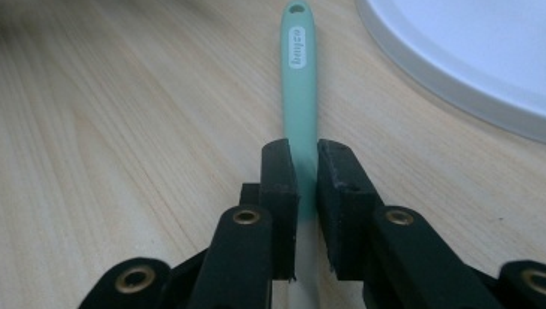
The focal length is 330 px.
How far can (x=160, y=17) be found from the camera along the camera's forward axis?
182mm

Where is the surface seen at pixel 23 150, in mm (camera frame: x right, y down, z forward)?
(-110, -2, 143)

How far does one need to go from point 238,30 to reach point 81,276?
0.428ft

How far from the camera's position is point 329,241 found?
0.259ft

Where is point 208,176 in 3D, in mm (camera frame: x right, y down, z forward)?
(-25, 9, 127)

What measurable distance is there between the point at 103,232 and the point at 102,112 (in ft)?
0.193

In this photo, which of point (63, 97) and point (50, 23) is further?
point (50, 23)

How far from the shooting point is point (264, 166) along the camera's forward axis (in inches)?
3.25

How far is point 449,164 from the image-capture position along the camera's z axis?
0.391 feet

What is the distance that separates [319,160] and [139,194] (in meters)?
0.074

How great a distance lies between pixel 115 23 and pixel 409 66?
160 millimetres

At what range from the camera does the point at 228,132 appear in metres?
0.137

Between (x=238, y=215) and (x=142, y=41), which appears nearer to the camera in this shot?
(x=238, y=215)

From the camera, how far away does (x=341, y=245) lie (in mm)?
74

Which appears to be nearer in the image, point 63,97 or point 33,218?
point 33,218

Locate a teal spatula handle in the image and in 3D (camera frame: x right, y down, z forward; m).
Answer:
(298,64), at (0.010, -0.034, 0.122)

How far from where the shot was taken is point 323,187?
85 mm

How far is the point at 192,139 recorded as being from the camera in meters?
0.136
